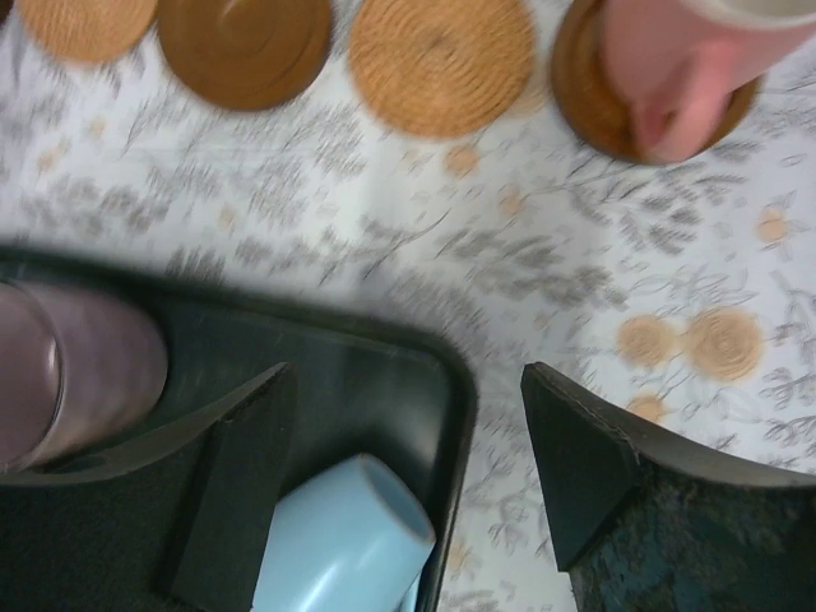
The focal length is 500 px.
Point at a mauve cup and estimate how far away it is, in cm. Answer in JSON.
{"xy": [65, 371], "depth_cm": 22.0}
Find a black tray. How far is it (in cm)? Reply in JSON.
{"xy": [449, 395], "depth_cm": 28.2}
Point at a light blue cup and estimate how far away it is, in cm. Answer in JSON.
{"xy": [337, 542], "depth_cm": 22.3}
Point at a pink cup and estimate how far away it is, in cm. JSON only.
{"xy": [676, 77], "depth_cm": 20.6}
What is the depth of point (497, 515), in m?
0.279
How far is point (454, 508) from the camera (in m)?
0.258
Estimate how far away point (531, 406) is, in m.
0.141
